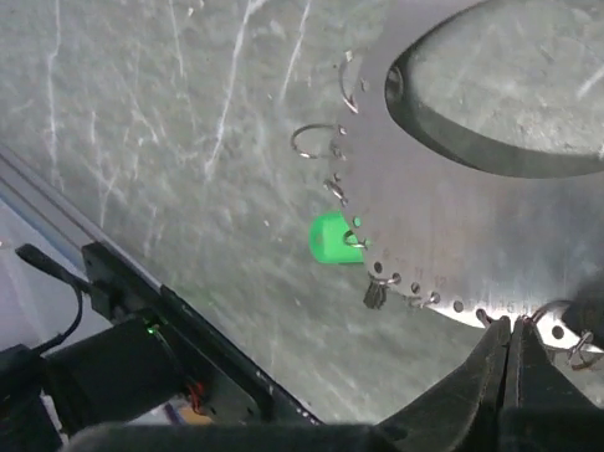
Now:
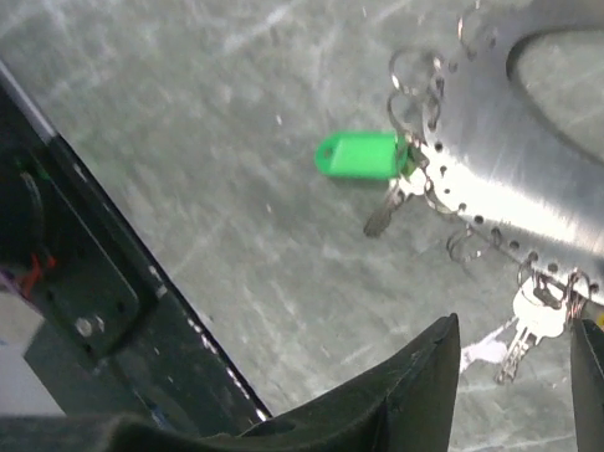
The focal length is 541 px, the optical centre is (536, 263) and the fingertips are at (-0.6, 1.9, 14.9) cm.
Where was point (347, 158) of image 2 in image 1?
[331, 242]
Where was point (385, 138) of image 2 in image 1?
[338, 215]
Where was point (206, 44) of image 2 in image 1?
[196, 176]
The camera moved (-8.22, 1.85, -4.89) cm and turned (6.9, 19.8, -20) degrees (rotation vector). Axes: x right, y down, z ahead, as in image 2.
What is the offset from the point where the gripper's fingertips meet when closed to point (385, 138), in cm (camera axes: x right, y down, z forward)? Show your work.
Same point in image 1: (338, 215)
Lens distortion: small
Corrected for the turn = (338, 215) rotated by (-6.9, -19.8, 20) degrees = (118, 162)
Disparity in x = 118 - 385 = -267 px
Pixels from centre = 118 - 536 = -418 px
Depth = (focal length · move right - pixels from centre · move ahead) / disparity = (541 · (-8.22) - (-418) · (-4.89)) / (-267) = (-4447.02 - 2044.02) / (-267) = -6491.04 / (-267) = 24.3 cm
Right of the camera = (x - centre x) · depth / focal length = (385 - 536) · 24.3 / 541 = -6.8 cm
Down from the camera = (y - centre y) · depth / focal length = (138 - 263) · 24.3 / 541 = -5.6 cm
Offset = (right, down, depth) - fingertips = (-6.8, -5.6, 24.3) - (-0.6, 1.9, 14.9) = (-6.2, -7.5, 9.4) cm
Would the fingertips close on that exact spot? no
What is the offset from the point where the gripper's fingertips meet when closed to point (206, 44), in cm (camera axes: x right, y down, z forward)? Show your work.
Same point in image 1: (196, 176)
Lens distortion: small
Corrected for the turn = (196, 176) rotated by (-6.9, -19.8, 20) degrees = (-67, 40)
Disparity in x = -67 - 206 = -273 px
Pixels from centre = -67 - 536 = -603 px
Depth = (focal length · move right - pixels from centre · move ahead) / disparity = (541 · (-8.22) - (-603) · (-4.89)) / (-273) = (-4447.02 - 2948.67) / (-273) = -7395.69 / (-273) = 27.1 cm
Right of the camera ≈ -16.7 cm
Down from the camera ≈ -11.1 cm
Offset = (right, down, depth) - fingertips = (-16.7, -11.1, 27.1) - (-0.6, 1.9, 14.9) = (-16.1, -13.0, 12.2) cm
Would the fingertips close on that exact spot? no
